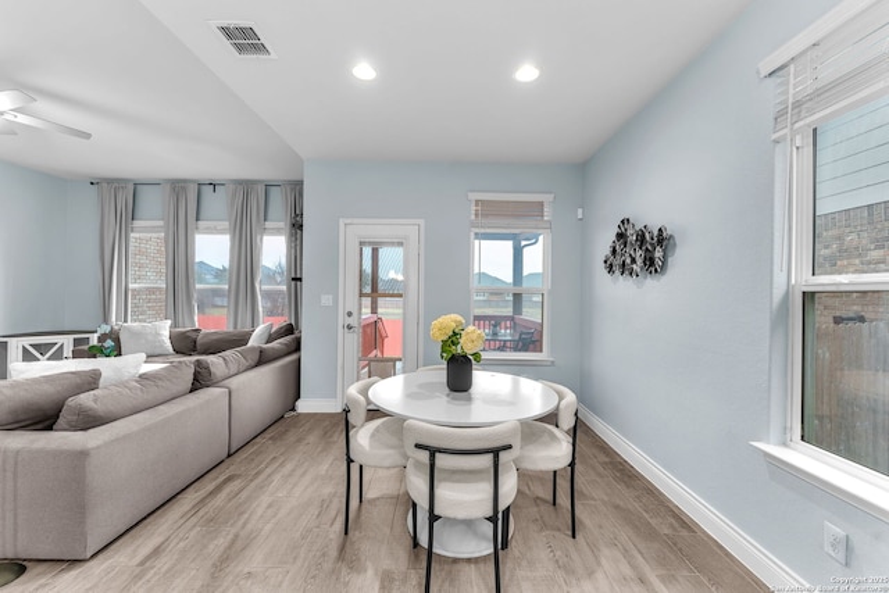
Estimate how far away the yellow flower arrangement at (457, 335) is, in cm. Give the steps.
Edge pixels: (430, 336), (485, 336)
Physical size ≈ 30.6 cm
Apparent size = 485 - 430 = 55 px
Focal length ≈ 380 px
Distance from the camera = focal length * physical size / apparent size = 380 * 30.6 / 55 = 211.4 cm
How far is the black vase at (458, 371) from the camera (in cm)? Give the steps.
Edge pixels: (459, 354), (459, 393)
Physical size ≈ 21.4 cm
Apparent size = 393 - 354 = 39 px
Distance from the camera = focal length * physical size / apparent size = 380 * 21.4 / 39 = 208.5 cm
